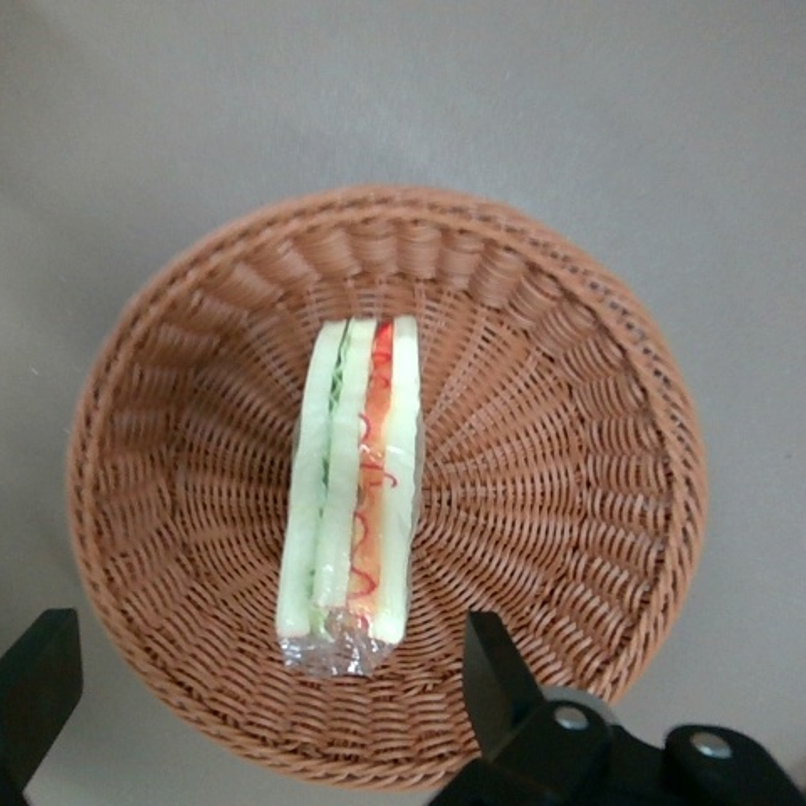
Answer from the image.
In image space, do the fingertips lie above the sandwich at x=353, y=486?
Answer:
Nope.
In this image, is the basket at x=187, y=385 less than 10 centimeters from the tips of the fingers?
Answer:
nope
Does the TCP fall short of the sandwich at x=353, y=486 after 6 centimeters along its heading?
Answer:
yep
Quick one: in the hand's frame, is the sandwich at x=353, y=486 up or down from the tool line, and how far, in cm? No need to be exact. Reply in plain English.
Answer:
Target offset 1 centimeter up.
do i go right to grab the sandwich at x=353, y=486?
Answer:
yep
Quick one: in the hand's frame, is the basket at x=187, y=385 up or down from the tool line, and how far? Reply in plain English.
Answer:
It's 3.7 centimeters up.
